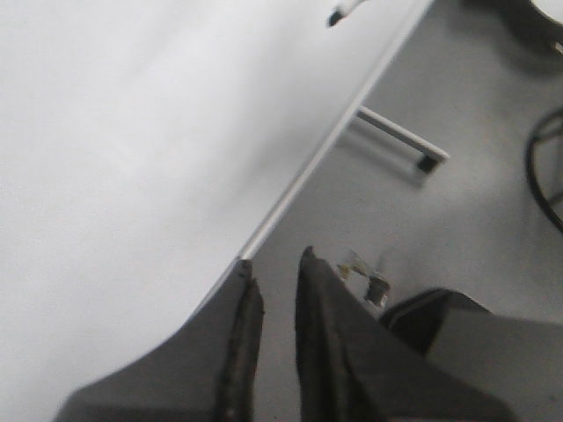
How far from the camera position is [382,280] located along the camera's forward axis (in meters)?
1.086

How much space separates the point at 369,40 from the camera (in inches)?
18.24

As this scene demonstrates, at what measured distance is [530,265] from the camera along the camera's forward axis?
110.9cm

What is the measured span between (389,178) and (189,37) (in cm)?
96.5

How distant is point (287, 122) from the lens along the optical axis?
412 mm

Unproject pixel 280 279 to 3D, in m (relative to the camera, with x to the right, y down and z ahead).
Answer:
(-0.005, 0.220, 1.084)

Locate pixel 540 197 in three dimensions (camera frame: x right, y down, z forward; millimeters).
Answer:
(706, 16, 1190)

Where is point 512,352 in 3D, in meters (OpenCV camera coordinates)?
(0.326, 0.229, 0.617)

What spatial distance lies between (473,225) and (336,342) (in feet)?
3.892

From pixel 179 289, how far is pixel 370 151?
0.958m

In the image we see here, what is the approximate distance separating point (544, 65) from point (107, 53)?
146.2 centimetres

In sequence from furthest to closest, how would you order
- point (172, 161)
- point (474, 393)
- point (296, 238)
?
point (296, 238) > point (172, 161) > point (474, 393)

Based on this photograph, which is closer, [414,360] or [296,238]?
[414,360]

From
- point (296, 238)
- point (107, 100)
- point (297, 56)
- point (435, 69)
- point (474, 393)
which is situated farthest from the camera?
point (435, 69)

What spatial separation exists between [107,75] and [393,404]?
0.935 ft

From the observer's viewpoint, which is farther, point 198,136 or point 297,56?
point 297,56

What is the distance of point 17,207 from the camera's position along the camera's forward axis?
272 millimetres

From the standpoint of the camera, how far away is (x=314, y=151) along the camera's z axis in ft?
1.475

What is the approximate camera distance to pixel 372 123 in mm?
1263

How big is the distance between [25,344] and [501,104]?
135.9 centimetres

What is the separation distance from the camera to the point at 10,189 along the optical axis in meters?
0.266

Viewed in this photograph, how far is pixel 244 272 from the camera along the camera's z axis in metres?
0.104

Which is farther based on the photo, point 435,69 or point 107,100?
point 435,69
